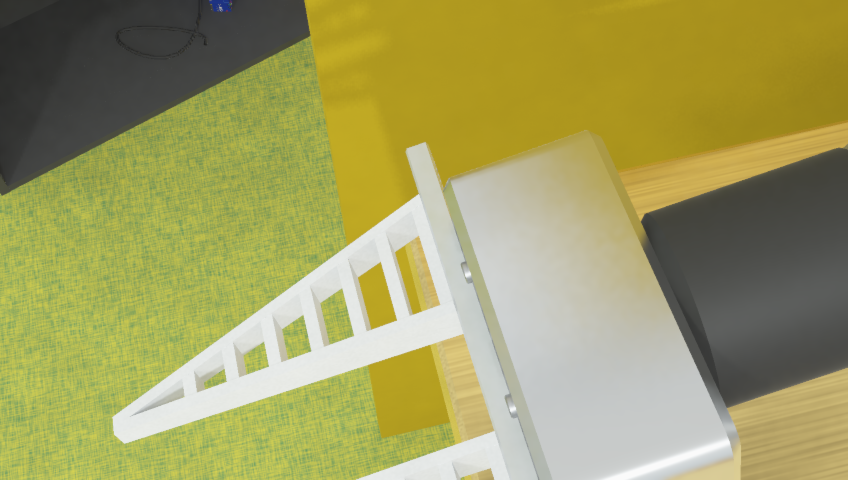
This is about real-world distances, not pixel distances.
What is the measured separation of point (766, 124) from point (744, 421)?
1.652 ft

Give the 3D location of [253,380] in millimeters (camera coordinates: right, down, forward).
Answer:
(-39, 32, 259)

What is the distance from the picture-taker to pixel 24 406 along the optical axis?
130.0 cm

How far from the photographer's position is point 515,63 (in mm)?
663

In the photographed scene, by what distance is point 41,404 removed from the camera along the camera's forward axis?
130.1 centimetres

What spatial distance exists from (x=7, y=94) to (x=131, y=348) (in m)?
0.403

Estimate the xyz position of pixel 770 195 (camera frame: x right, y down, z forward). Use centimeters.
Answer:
(7.2, -0.9, 23.4)

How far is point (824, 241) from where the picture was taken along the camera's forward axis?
0.740ft

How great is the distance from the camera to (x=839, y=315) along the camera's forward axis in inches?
8.90

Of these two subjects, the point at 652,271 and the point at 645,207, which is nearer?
the point at 652,271

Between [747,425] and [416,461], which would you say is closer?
[416,461]

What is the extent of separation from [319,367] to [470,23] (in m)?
0.390

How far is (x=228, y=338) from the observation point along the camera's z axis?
0.877 ft

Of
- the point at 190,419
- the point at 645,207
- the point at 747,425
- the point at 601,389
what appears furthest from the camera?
the point at 645,207

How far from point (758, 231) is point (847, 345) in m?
0.030

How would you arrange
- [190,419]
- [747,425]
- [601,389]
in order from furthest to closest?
[747,425]
[190,419]
[601,389]

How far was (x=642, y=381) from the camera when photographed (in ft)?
0.713

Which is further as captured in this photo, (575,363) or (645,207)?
(645,207)

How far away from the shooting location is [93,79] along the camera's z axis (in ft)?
4.865

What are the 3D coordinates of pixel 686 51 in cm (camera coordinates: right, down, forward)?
(16.2, -11.7, 69.6)

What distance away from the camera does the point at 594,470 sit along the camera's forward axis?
0.210 metres

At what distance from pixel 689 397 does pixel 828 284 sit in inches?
1.52

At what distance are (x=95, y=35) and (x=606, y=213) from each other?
54.64 inches
